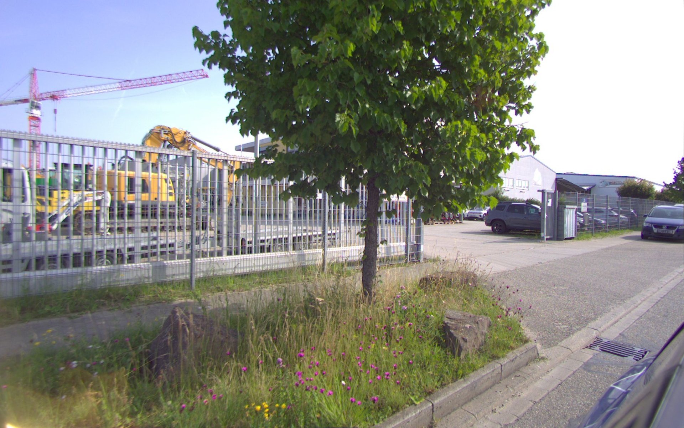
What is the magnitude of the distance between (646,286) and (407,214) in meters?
19.2

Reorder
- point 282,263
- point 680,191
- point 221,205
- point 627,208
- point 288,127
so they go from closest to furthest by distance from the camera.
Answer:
point 288,127
point 221,205
point 282,263
point 627,208
point 680,191

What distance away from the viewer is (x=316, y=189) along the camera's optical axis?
12.1 feet

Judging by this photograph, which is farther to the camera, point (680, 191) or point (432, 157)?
point (680, 191)

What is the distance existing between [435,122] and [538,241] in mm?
13158

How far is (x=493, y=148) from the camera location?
10.7 feet

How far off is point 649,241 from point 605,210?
151 inches

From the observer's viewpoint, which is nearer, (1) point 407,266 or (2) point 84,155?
(2) point 84,155

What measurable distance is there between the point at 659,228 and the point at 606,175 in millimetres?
64070

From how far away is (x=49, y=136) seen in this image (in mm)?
4348

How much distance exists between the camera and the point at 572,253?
36.7ft

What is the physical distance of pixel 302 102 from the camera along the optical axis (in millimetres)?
2259

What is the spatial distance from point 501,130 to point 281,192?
7.25 feet

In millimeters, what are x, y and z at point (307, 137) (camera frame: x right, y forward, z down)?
(-254, 3064, -601)

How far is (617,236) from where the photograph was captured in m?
17.0

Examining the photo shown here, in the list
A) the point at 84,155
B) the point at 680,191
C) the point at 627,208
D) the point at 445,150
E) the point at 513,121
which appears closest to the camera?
the point at 445,150

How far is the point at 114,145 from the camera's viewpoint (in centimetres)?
489

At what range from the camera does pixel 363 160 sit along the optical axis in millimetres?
3036

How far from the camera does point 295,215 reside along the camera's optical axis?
6650mm

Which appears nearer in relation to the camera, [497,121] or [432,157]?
[432,157]

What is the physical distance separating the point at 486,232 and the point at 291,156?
705 inches

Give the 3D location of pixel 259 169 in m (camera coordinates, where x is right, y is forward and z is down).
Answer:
(-0.67, 3.04, -0.34)

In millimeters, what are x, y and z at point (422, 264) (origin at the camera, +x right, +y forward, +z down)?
(1974, 8231, 1229)
